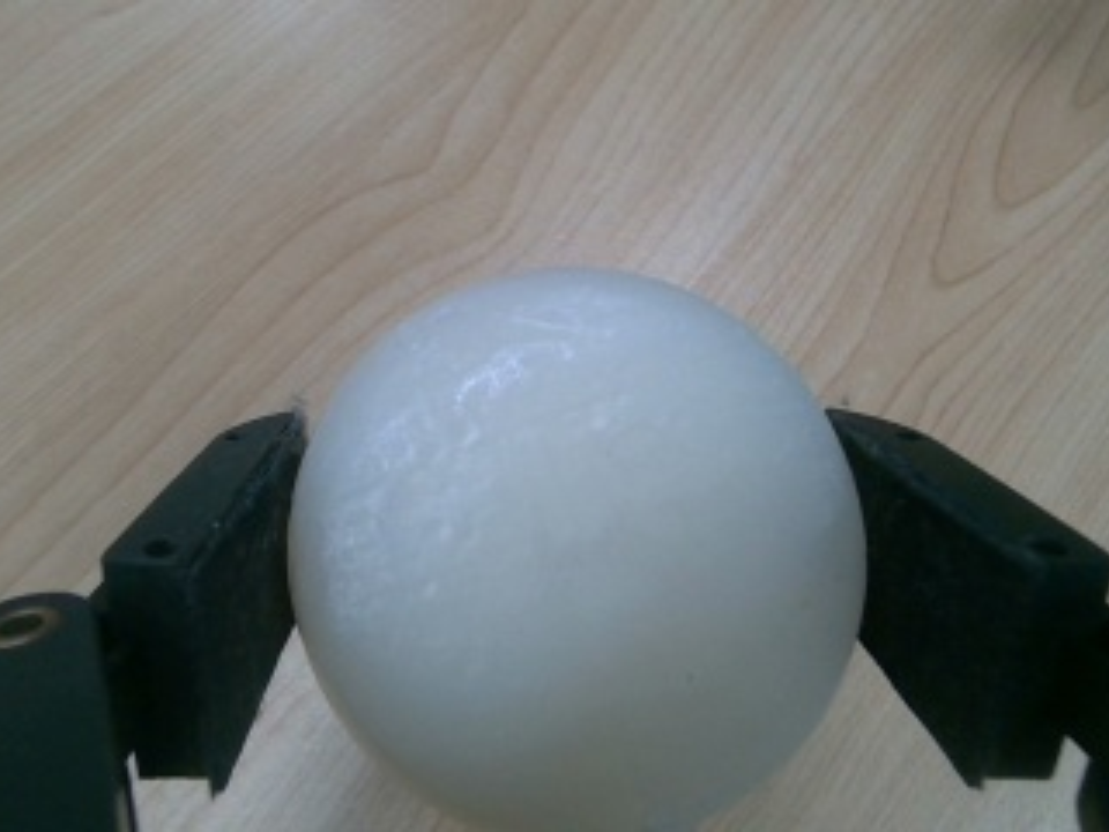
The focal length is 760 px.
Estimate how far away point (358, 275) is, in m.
0.182
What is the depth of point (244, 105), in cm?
20.1
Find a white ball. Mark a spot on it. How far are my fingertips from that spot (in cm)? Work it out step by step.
Where the fingertips would meet: pixel (546, 466), depth ≈ 11.4 cm
White ball: pixel (577, 566), depth ≈ 7.2 cm
Forward = object depth - fingertip depth = 7.2 - 11.4 = -4.2 cm
Right of the fingertips ≈ -0.1 cm
Down from the fingertips ≈ 0.7 cm
Distance = √(forward² + right² + down²) = √((-4.2)² + (-0.1)² + 0.7²) = 4.3 cm
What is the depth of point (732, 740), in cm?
7.4
